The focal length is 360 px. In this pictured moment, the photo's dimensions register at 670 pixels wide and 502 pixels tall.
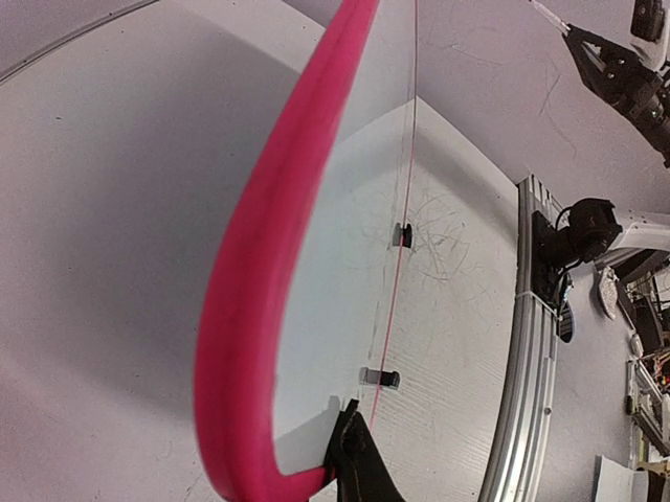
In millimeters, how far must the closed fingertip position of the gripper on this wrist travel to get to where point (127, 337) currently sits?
210

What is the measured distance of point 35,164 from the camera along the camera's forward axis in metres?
0.246

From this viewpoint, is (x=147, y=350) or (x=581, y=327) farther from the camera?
(x=581, y=327)

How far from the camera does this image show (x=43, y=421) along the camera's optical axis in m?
0.178

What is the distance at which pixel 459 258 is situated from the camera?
456 mm

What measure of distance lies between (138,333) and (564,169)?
0.763 metres

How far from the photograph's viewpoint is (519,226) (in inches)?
22.98

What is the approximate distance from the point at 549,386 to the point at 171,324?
499 millimetres

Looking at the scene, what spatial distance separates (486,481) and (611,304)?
23.31 inches

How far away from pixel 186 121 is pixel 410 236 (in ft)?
0.948

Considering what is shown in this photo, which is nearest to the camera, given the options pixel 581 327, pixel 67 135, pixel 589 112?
pixel 67 135

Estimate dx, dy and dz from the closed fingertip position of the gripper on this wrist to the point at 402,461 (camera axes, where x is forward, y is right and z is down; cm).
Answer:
(20.2, 7.3, 15.8)

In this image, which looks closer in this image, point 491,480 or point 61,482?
point 61,482

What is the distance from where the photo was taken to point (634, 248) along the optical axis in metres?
0.423

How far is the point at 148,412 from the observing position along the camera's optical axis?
22.2cm

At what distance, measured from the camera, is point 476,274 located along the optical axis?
0.462 m

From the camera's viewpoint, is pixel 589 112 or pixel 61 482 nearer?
pixel 61 482

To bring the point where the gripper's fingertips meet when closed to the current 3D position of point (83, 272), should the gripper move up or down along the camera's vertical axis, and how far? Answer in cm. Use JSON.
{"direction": "up", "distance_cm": 3.0}

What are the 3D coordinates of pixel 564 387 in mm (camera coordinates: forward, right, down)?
(454, 384, 230)

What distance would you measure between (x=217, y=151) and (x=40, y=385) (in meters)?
0.273

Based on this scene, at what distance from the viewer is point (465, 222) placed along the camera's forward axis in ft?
1.635

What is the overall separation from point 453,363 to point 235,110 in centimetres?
38.4

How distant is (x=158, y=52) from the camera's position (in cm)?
36.7

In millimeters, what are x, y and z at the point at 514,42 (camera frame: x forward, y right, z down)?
(485, 323, -347)

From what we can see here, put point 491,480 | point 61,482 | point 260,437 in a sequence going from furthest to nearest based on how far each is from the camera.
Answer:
point 491,480 > point 61,482 > point 260,437

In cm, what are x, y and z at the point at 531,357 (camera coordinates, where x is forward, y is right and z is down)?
(43.3, 29.2, 16.0)

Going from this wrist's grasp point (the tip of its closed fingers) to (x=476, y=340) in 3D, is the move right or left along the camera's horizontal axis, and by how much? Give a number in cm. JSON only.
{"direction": "right", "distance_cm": 18.9}
